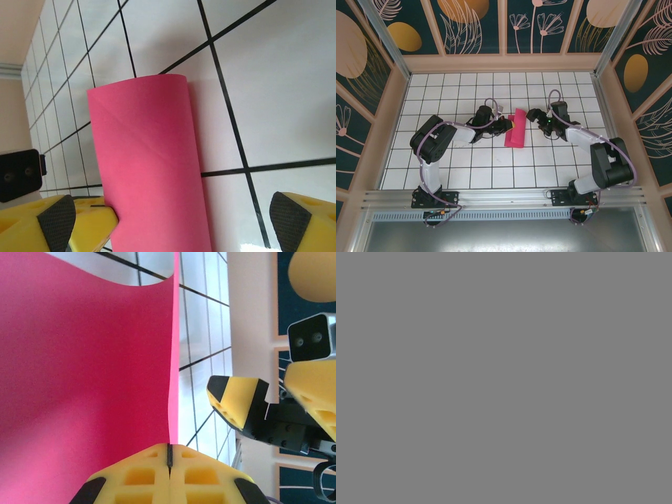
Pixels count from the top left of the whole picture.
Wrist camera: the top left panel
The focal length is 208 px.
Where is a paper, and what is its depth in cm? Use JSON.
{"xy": [147, 163], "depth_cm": 14.9}
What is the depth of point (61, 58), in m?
0.398
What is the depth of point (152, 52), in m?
0.207
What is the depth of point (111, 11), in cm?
25.2
